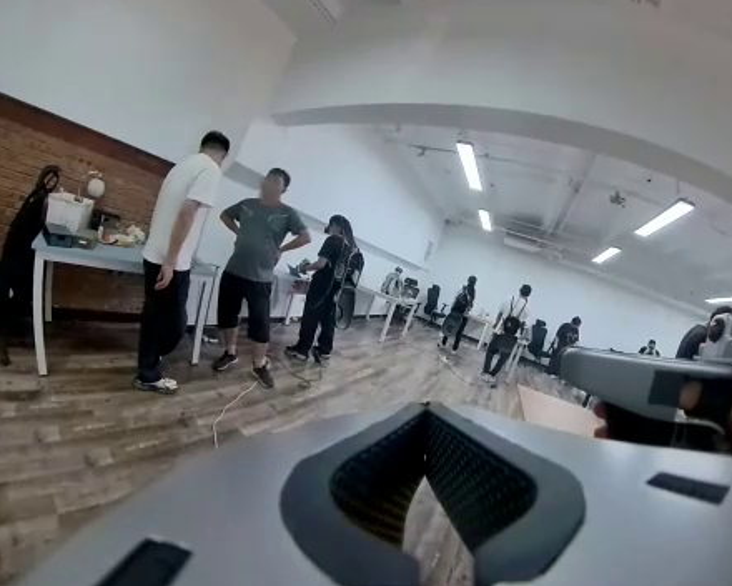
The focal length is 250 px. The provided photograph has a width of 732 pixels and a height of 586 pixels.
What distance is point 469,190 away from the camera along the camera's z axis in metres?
4.388

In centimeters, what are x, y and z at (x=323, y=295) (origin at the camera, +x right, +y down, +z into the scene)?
(-41.8, 2.5, 248.4)

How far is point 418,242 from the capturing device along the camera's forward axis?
558.6 centimetres

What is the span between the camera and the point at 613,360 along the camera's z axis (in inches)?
3.22

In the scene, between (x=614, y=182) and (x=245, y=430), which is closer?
(x=245, y=430)

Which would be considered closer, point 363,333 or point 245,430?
point 245,430

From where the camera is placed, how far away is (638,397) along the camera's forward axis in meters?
0.068

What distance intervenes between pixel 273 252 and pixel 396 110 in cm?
131.3

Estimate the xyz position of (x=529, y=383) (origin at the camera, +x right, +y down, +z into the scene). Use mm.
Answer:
(2926, 1741, 3794)

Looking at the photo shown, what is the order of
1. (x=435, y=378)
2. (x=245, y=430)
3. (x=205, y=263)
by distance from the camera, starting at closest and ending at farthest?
(x=245, y=430) < (x=205, y=263) < (x=435, y=378)

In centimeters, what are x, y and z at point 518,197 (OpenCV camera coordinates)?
(278.1, -180.6, 385.2)

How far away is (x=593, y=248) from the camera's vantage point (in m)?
3.971

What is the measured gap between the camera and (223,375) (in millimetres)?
1852

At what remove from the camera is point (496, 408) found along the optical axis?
259.5cm

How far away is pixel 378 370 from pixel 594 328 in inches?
208.19

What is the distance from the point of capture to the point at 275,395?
73.65 inches

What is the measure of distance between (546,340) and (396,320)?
3652mm

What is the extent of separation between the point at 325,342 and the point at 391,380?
0.850 meters

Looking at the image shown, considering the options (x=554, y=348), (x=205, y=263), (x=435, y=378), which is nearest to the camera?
(x=205, y=263)

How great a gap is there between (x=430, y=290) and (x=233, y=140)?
5.211 meters

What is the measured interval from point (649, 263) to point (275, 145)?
735.9 centimetres

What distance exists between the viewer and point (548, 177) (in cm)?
279.0

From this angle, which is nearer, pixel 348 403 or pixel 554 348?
pixel 348 403
